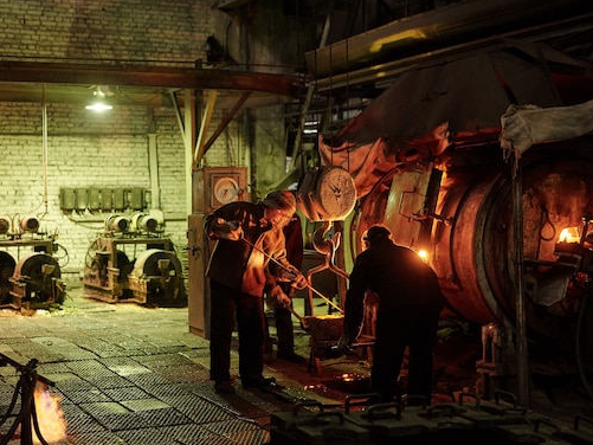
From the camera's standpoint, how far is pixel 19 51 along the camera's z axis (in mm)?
18720

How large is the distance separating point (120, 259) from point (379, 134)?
7.49 m

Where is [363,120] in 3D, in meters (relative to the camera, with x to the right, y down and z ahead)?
(0.81, -1.24, 11.43)

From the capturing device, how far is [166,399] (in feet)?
29.3

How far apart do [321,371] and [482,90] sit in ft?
11.2

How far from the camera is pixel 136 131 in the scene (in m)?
19.8

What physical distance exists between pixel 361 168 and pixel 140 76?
207 inches

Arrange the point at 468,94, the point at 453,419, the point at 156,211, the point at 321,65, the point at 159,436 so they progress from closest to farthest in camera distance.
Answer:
the point at 453,419 < the point at 159,436 < the point at 468,94 < the point at 321,65 < the point at 156,211

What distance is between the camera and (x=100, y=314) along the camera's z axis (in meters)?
15.2

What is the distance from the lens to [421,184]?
34.0 feet

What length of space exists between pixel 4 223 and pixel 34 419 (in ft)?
32.0

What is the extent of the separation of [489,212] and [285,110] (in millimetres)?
10863

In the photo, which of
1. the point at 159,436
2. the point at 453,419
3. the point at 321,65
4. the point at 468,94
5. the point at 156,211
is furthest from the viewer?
the point at 156,211

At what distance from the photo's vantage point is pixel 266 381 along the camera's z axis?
9401 mm

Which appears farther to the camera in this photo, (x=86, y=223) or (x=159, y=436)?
(x=86, y=223)

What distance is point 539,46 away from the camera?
9.76 meters

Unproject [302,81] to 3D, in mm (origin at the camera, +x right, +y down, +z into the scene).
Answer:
(102, -2453, 16378)

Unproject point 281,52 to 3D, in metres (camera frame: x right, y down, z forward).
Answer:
(-0.33, -3.63, 20.14)

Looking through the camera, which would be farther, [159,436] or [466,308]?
[466,308]

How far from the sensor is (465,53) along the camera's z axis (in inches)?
426

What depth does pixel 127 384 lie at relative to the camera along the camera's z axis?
964 centimetres

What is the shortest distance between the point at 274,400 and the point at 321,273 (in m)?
5.35

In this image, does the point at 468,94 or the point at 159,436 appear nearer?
the point at 159,436
